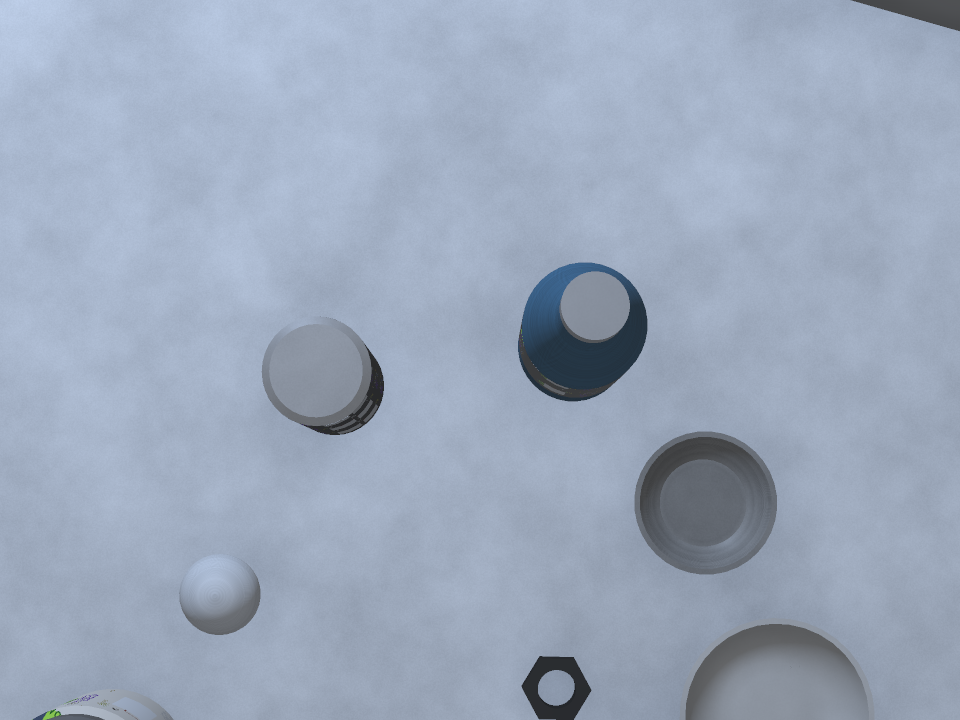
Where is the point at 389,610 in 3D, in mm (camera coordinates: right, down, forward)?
(-49, 135, 1126)

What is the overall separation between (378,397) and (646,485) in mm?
152

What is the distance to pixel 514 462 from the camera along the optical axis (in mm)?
1131

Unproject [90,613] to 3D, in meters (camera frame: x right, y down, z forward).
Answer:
(-0.211, 0.137, 1.126)

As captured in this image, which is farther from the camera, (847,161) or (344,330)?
(847,161)

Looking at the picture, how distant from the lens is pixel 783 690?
3.668 feet

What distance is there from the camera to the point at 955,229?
114.0cm

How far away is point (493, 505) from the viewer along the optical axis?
1.129 m

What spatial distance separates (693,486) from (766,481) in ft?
0.131

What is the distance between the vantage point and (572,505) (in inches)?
44.46

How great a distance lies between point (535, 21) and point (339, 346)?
0.828 ft

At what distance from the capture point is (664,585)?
1126 mm

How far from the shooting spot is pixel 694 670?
1098 mm

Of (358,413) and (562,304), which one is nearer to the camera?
(562,304)

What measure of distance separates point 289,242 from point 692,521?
0.875 ft

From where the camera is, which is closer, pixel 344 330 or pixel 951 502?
pixel 344 330

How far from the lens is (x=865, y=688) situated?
109.7 cm
